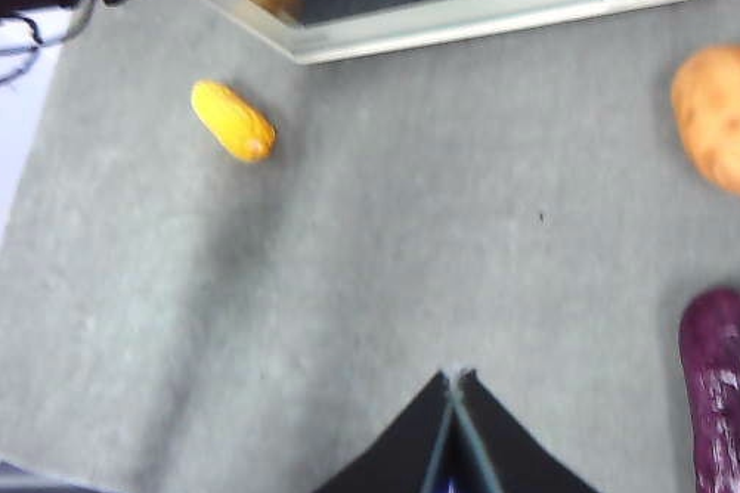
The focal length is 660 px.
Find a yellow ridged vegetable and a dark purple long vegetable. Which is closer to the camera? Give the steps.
Yellow ridged vegetable: at (238, 127), depth ≈ 60.2 cm
Dark purple long vegetable: at (724, 341), depth ≈ 33.9 cm
Depths: 33.9 < 60.2
Closer to the camera: dark purple long vegetable
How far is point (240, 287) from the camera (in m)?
0.602
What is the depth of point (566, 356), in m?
0.425
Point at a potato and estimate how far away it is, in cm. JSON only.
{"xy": [734, 98], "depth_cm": 35.5}
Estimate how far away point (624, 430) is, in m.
0.395
